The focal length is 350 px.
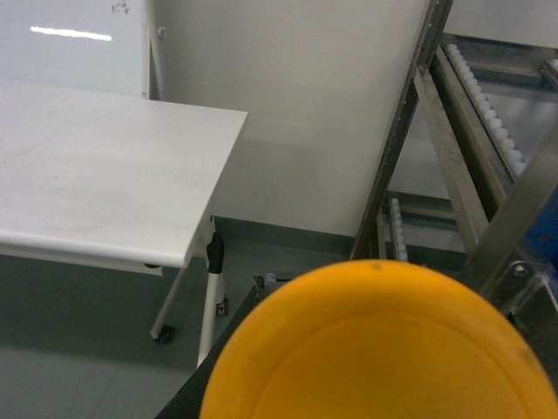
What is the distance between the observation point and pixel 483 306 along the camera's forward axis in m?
0.07

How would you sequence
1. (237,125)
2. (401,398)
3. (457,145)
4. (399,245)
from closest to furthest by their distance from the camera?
(401,398)
(457,145)
(237,125)
(399,245)

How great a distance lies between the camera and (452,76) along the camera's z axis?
2.588 ft

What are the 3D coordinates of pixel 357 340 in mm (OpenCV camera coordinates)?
(13, 23, 66)

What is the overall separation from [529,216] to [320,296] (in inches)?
15.35

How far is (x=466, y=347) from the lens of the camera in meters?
0.06

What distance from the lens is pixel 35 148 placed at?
62.5 centimetres

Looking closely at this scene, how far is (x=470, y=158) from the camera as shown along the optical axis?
61.1cm

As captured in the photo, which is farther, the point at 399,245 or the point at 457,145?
the point at 399,245

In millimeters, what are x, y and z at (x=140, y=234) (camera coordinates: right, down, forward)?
(-199, 22, 483)

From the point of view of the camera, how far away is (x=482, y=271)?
43.2cm

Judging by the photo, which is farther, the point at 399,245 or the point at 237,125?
the point at 399,245

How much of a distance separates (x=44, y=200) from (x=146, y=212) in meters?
0.15

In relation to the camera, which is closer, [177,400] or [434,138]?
[177,400]

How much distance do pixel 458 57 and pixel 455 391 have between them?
1.05 meters

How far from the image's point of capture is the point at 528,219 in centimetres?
36.7

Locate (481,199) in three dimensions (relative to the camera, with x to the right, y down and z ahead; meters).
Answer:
(0.312, -0.030, 0.556)

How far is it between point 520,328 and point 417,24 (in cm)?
86.8

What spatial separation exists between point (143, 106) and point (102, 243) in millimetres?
436

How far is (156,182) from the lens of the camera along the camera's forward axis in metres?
0.58

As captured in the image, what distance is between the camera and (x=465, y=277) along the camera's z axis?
18.37 inches

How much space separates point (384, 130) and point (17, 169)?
0.98 meters

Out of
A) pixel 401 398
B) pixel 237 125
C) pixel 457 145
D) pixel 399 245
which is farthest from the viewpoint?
pixel 399 245
